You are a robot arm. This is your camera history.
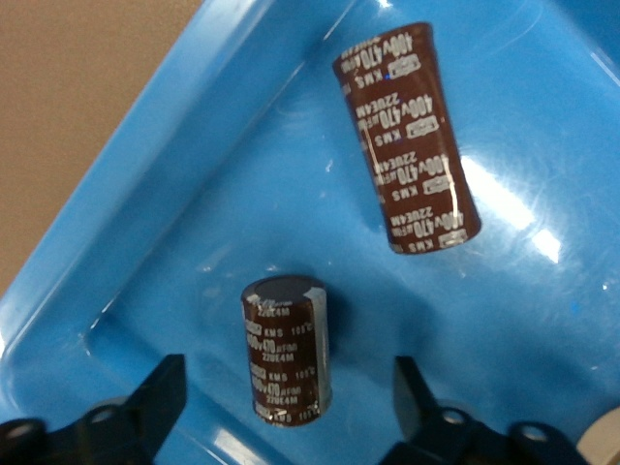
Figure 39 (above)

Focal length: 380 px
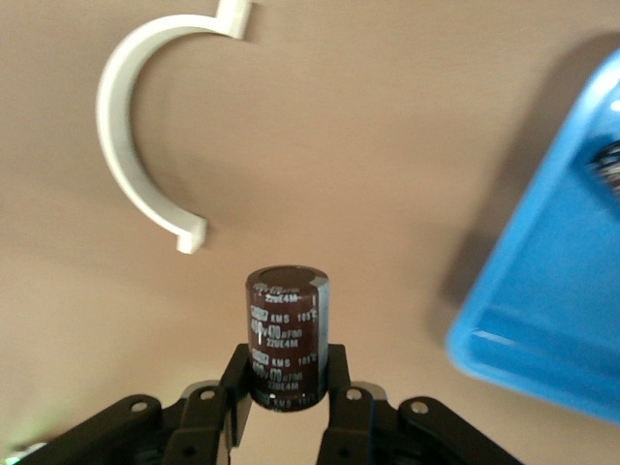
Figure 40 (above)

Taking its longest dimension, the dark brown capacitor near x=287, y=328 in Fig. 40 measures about 5 centimetres.
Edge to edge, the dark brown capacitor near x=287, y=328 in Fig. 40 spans 3 centimetres.
